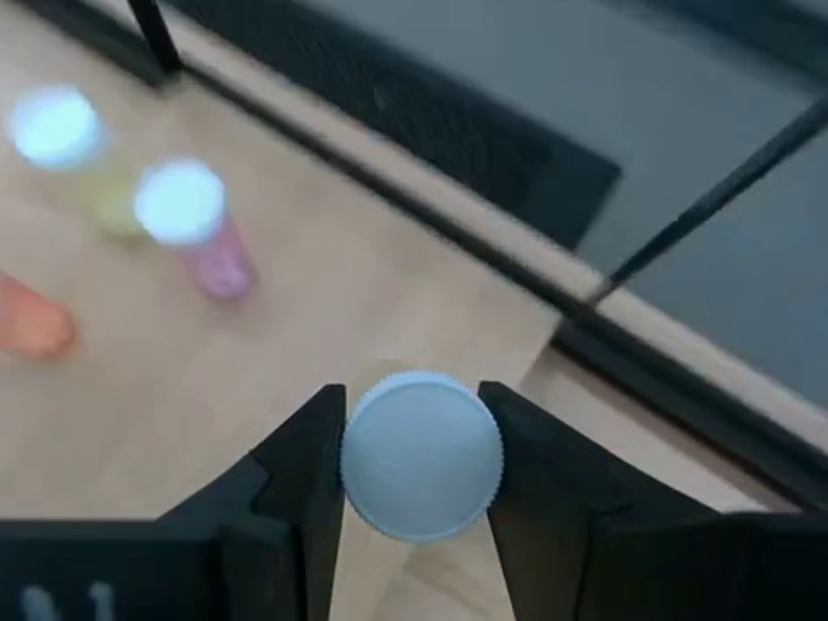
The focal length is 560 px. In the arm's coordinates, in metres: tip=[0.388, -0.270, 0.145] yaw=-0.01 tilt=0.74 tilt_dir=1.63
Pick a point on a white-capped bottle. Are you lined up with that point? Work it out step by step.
White-capped bottle: pixel (421, 457)
Going straight down, the gripper lands at: (412, 407)
Error right in the picture: about 0.000 m
Error up in the picture: about -0.012 m
Picture right, in the arm's axes = (cos(yaw), sin(yaw)) = (cos(-0.01), sin(-0.01)) = (1.000, -0.010)
Picture up, in the arm's axes = (-sin(yaw), cos(yaw)) = (0.010, 1.000)
Move = error right * picture right + error up * picture up = 0.000 * (1.000, -0.010) + (-0.012) * (0.010, 1.000) = (0.000, -0.012) m
New position = tip + move = (0.388, -0.270) + (0.000, -0.012) = (0.388, -0.282) m
Distance to move = sqrt(0.000^2 + (-0.012)^2) = 0.012 m
Lined up (within 0.02 m)? 0.012 < 0.02, so yes
